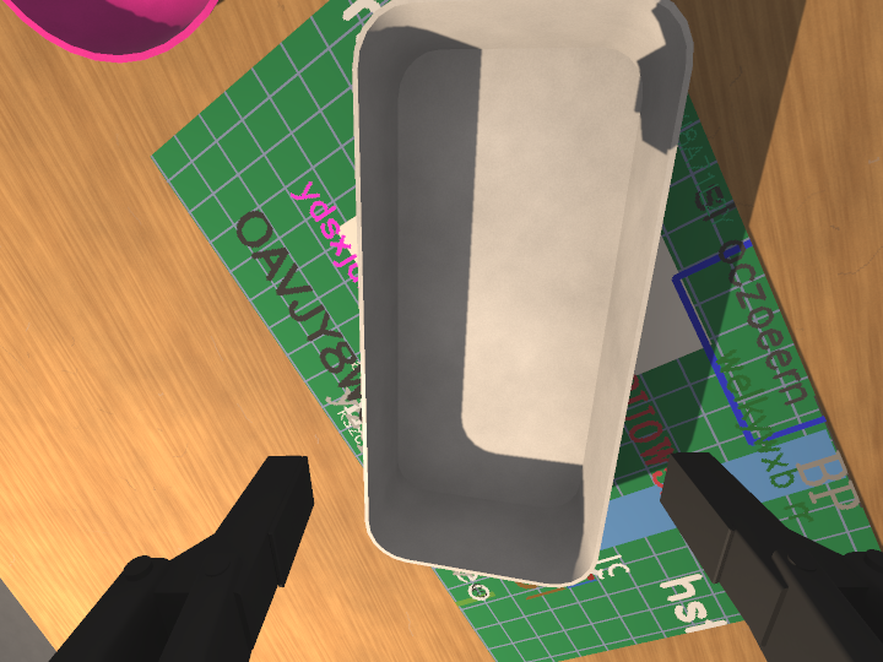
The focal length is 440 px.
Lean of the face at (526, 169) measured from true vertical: 90°
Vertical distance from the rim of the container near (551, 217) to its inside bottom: 53 mm
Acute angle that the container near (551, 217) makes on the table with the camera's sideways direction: 88°
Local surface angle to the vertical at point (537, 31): 0°
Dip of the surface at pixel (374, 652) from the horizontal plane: 0°
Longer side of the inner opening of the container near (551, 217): 235 mm
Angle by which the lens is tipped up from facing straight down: 21°
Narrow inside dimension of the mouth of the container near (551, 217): 107 mm
